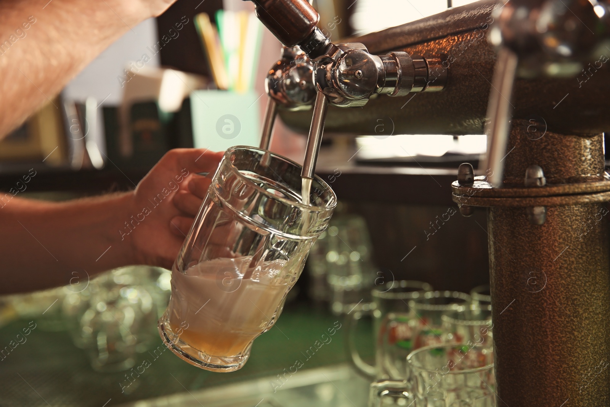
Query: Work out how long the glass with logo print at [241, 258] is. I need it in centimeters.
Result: 15.5
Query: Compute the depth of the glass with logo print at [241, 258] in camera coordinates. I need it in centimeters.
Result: 58.1
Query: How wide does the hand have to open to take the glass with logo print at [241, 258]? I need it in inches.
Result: 3.2
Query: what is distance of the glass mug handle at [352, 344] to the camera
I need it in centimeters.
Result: 92.5
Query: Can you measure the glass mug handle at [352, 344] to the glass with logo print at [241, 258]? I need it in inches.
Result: 14.7
